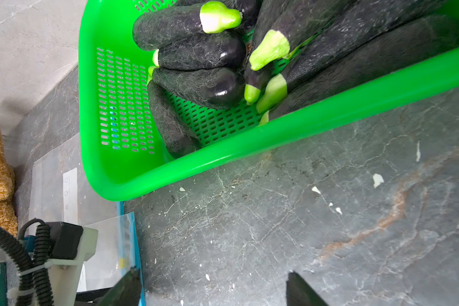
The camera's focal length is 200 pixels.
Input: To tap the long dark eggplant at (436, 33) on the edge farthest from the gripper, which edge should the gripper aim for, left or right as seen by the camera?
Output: Right
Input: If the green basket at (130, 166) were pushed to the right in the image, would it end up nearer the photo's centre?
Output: Yes
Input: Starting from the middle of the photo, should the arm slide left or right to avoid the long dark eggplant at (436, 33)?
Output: Left
